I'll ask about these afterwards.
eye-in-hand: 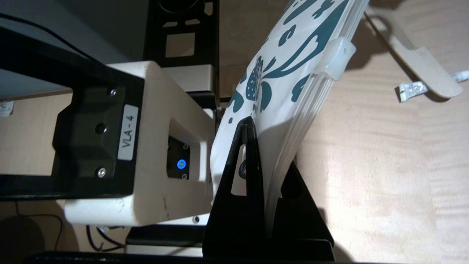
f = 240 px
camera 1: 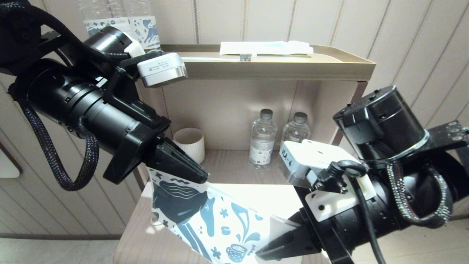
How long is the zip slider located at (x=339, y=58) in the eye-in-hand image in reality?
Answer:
1.2 cm
